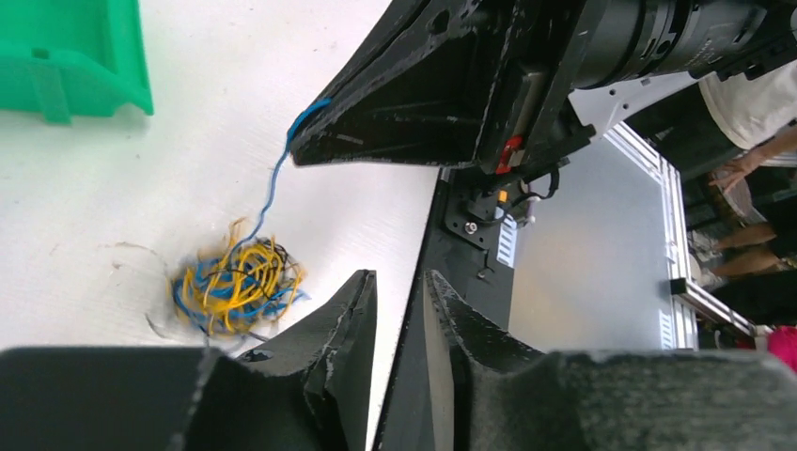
> Does the green bin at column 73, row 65 lie left or right of the jaws?
Left
> Looking down the gripper's axis, how far ahead of the tips is the green bin (inches)?
Around 5.5 inches
